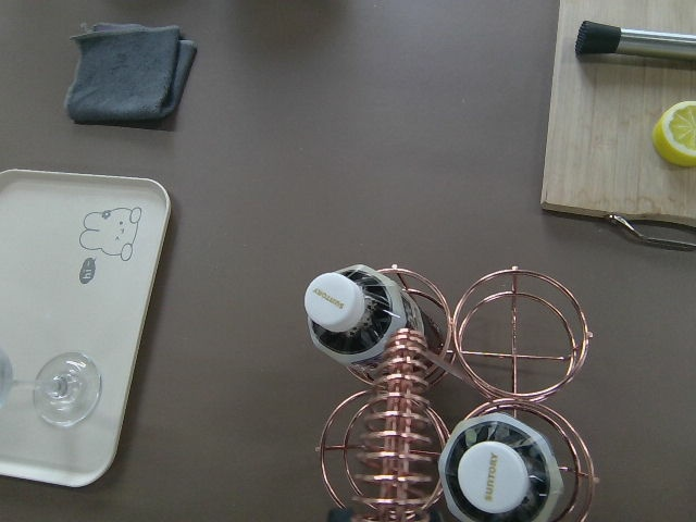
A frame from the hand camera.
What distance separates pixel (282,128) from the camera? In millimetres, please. About 562 mm.
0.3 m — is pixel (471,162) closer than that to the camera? No.
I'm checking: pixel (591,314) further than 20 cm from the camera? Yes.
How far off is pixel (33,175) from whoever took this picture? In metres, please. About 0.574 m.
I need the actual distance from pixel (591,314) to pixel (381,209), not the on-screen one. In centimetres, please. About 22.5 cm.
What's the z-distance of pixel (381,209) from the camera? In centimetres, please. About 52.3 cm.
